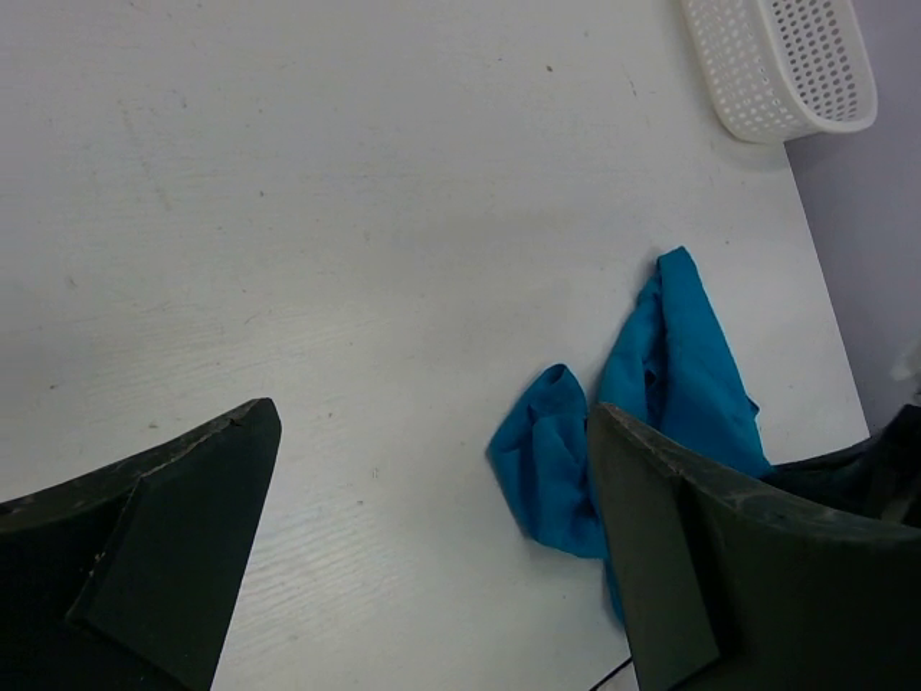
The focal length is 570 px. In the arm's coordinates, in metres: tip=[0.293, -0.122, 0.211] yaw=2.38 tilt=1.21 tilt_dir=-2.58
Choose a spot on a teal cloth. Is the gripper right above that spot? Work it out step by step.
Teal cloth: pixel (669, 373)
Where the gripper would land: (249, 455)
Offset right in the picture ≈ 0.326 m
Offset up in the picture ≈ 0.077 m
Picture right, in the arm's axes = (cos(yaw), sin(yaw)) = (cos(2.38), sin(2.38)) = (-0.724, 0.690)
Picture up, in the arm's axes = (-sin(yaw), cos(yaw)) = (-0.690, -0.724)
Move = offset right × picture right + offset up × picture up = 0.326 × (-0.724, 0.690) + 0.077 × (-0.690, -0.724) = (-0.289, 0.169) m
Target = tip + move = (0.293, -0.122) + (-0.289, 0.169) = (0.004, 0.047) m
Length of the move = √((-0.289)² + 0.169²) = 0.335 m
Lined up (within 0.02 m)? 0.335 ≥ 0.02, so no
